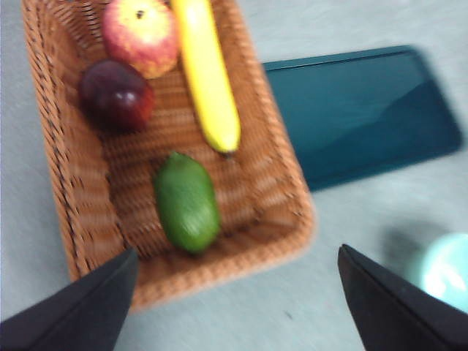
If the dark red-purple fruit at x=115, y=94 and the banana at x=204, y=73 swapped places, would the dark red-purple fruit at x=115, y=94 end up farther right in the picture?
Yes.
Pushing the dark red-purple fruit at x=115, y=94 from its right side in the image, would it travel toward the middle or the edge of the photo?
The edge.
Right or left: which direction should I push the dark tray at x=359, y=110 to close its gap with the photo's centre line?
Left.
Which half of the photo could be discarded by mistake without losing the red apple at x=140, y=32, left or right?
Right.
